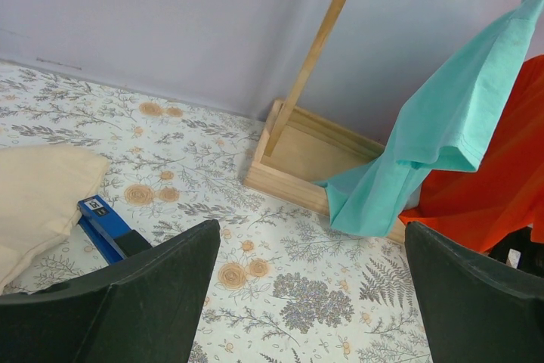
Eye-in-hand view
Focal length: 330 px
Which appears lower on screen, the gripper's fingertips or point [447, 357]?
point [447, 357]
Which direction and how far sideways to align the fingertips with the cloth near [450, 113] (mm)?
147 right
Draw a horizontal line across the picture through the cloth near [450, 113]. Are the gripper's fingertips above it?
no
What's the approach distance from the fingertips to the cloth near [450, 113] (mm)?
204
